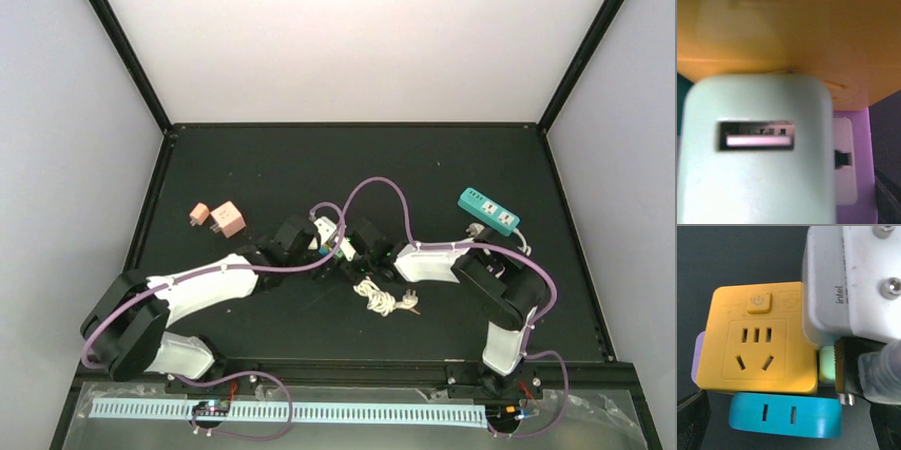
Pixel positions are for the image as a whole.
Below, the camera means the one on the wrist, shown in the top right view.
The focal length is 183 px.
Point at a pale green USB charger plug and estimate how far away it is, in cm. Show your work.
Location: (756, 154)
Opposite edges: (680, 149), (833, 149)
Size in pixels = 833 - 680 = 153 px
Physical size ≈ 3.7 cm
Distance from the camera = focal length × physical size / size in pixels = 183 × 3.7 / 153 = 4.4 cm
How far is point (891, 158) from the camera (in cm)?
10.1
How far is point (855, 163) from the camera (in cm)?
7.9
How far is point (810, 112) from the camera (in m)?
0.045
